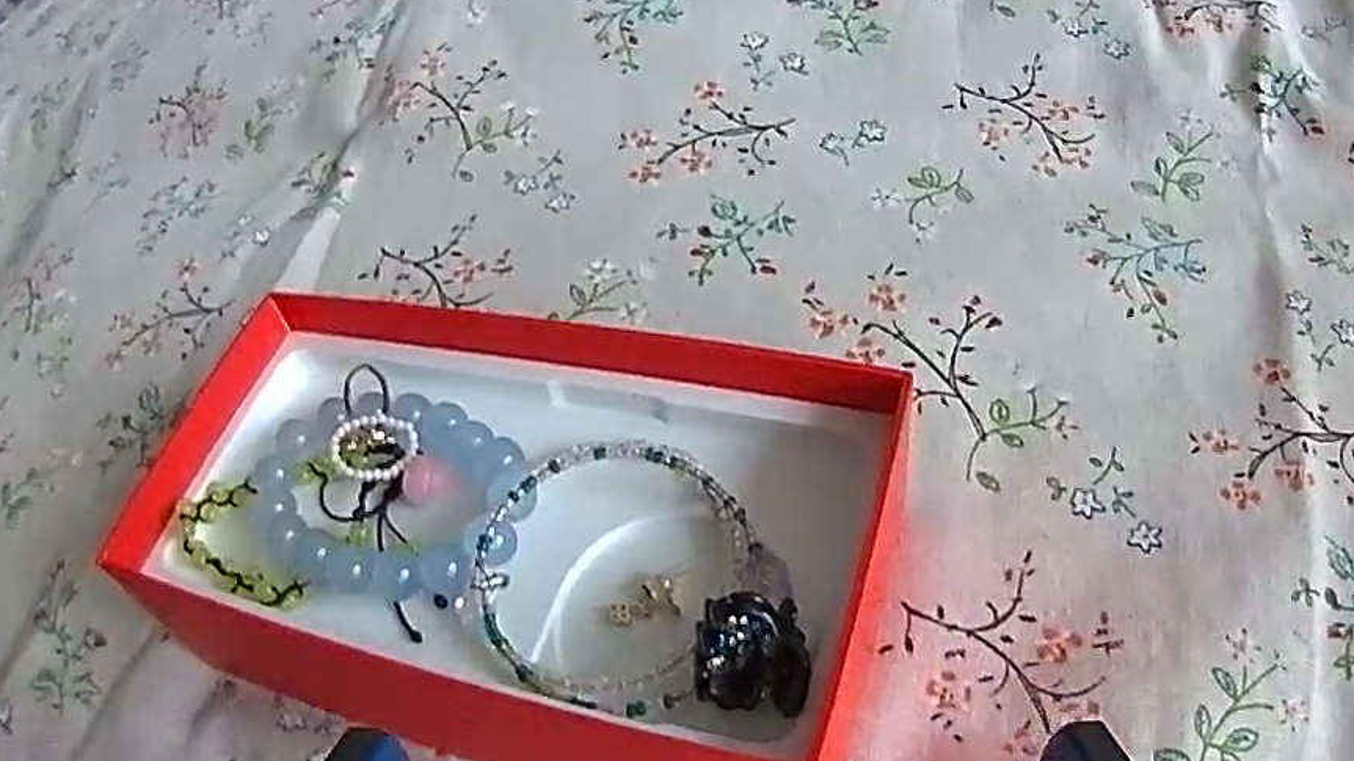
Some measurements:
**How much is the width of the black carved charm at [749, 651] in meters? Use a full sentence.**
The true width of the black carved charm at [749, 651] is 0.021 meters.

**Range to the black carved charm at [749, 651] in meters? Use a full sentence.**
The scene depth at the black carved charm at [749, 651] is 0.177 meters.

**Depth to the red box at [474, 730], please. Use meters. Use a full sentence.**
The red box at [474, 730] has a depth from the camera of 0.196 meters.

